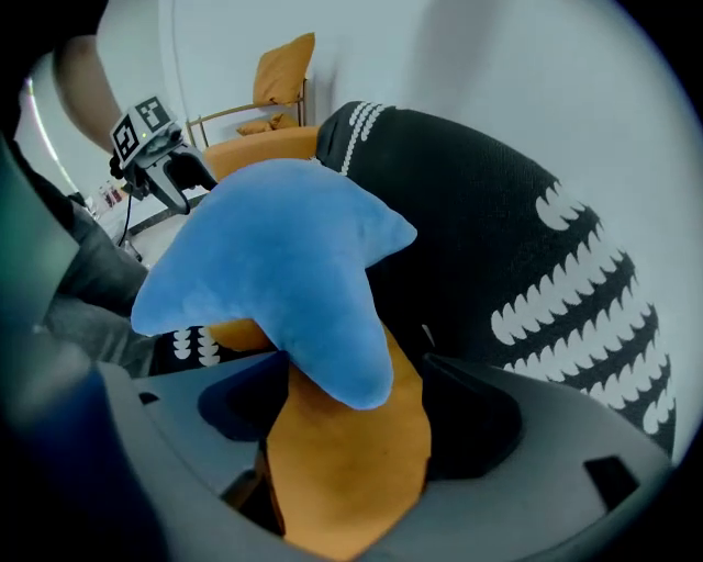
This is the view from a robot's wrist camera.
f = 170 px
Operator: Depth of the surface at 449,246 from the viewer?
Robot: ~22 cm
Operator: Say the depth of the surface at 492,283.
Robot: ~17 cm
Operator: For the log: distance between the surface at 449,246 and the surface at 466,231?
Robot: ~3 cm
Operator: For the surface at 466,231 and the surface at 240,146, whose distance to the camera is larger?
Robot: the surface at 240,146
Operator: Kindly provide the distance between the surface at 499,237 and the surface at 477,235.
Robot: ~3 cm
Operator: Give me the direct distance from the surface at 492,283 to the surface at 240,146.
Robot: ~87 cm
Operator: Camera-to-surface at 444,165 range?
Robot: ~21 cm
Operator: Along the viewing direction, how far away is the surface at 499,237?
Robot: ~16 cm
